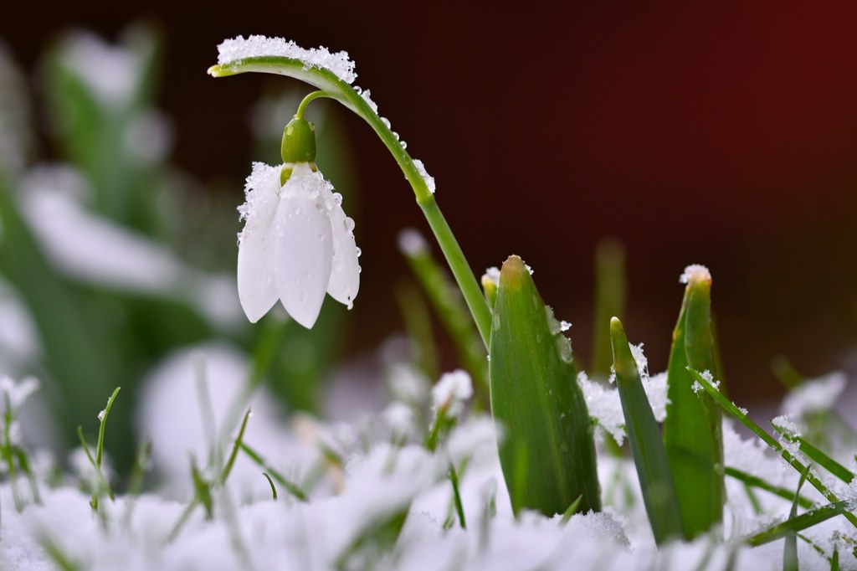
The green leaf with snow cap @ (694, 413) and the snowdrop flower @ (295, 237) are 0.064 m apart.
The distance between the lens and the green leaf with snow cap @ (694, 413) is 0.184 m.
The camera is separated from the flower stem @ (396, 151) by 0.177 m.
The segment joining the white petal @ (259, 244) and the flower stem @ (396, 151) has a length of 0.023 m.
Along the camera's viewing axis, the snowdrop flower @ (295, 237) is 0.170 m out.
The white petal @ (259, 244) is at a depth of 0.176 m.
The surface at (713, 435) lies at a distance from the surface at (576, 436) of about 0.020 m.
